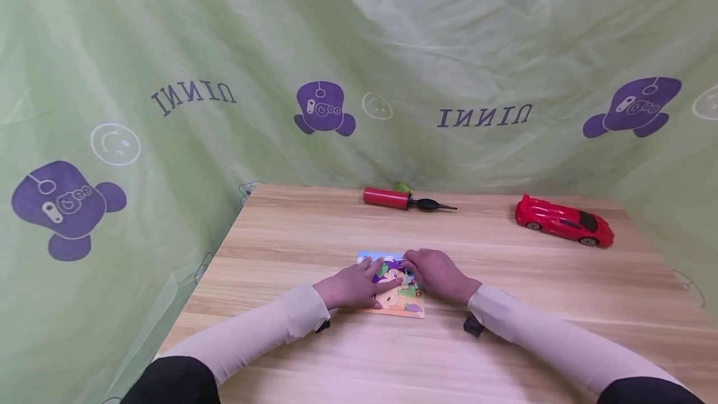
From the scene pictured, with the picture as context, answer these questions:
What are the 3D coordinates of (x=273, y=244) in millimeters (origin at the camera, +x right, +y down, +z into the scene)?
(-213, 116, 643)

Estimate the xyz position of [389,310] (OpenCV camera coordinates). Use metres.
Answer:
(0.058, 0.236, 0.514)

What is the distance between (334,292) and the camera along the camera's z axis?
422 millimetres

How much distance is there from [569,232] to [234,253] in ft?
2.554

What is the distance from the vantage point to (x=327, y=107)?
1.806ft

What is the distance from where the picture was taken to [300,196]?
2.480 ft

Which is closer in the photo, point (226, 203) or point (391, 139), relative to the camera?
point (391, 139)

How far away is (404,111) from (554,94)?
0.895 ft

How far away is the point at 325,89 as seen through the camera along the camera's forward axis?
20.71 inches

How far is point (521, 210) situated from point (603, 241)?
7.04 inches

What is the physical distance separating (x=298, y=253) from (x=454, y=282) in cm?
35.0

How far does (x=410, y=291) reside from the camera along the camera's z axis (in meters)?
0.541

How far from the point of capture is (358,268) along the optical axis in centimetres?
52.8

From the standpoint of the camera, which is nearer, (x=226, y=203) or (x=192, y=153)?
(x=192, y=153)

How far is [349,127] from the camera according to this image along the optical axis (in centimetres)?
59.5

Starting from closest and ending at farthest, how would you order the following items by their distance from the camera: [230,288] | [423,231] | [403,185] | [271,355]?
[271,355]
[230,288]
[423,231]
[403,185]

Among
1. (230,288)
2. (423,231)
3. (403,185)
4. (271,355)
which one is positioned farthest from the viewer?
(403,185)

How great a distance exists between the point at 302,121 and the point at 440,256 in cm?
42.8

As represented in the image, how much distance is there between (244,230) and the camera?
677mm

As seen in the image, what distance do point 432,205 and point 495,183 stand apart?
6.78 inches

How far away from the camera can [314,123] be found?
1.896 feet

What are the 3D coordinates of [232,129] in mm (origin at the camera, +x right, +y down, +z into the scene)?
(-312, -197, 638)

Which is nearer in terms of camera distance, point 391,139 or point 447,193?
point 391,139
